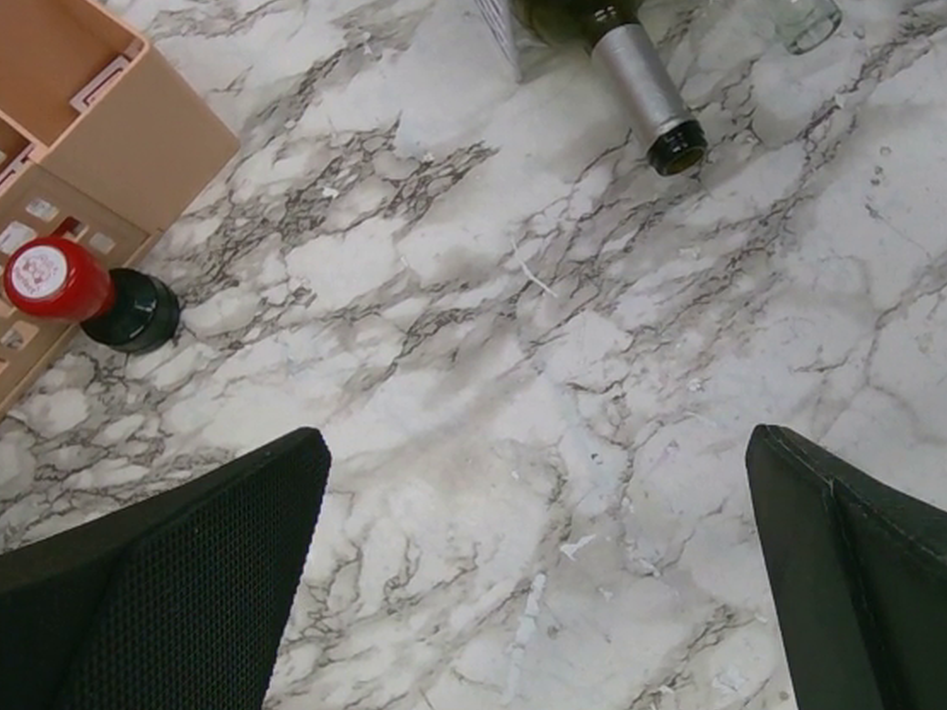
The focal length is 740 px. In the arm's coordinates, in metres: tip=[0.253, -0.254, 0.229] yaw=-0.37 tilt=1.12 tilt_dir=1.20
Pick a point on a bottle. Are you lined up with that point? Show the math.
Bottle: at (120, 301)
Where the gripper would land if lowered straight down: (556, 499)
Error right in the image ≈ -0.207 m
Error up in the image ≈ 0.091 m
Image right, in the arm's axes = (cos(yaw), sin(yaw)) = (cos(-0.37), sin(-0.37)) = (0.932, -0.362)
Image up, in the arm's axes = (-sin(yaw), cos(yaw)) = (0.362, 0.932)
Move = error right · image right + error up · image up = -0.207 · (0.932, -0.362) + 0.091 · (0.362, 0.932) = (-0.160, 0.160) m
Goal = tip + move = (0.253, -0.254) + (-0.160, 0.160) = (0.093, -0.094) m
Length of the move = √((-0.160)² + 0.160²) = 0.226 m
Lined up (within 0.02 m)? 0.226 ≥ 0.02, so no
